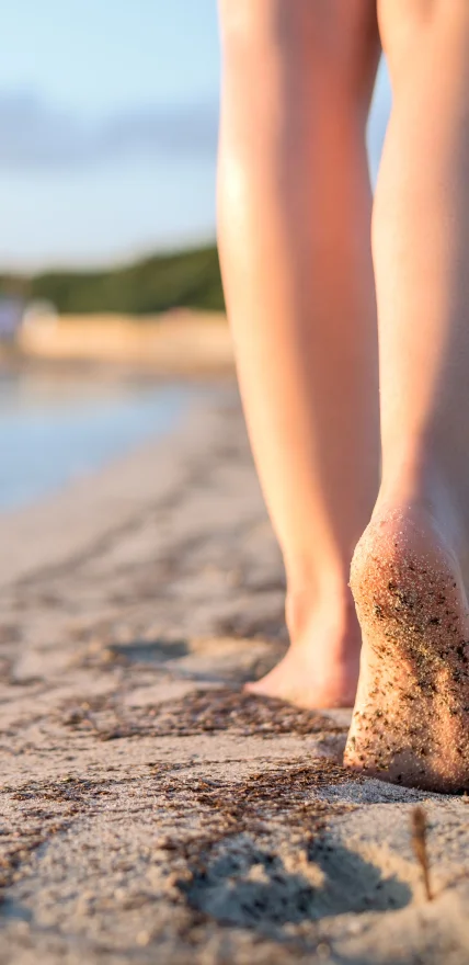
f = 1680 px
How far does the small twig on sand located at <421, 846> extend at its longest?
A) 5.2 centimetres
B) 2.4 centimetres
A
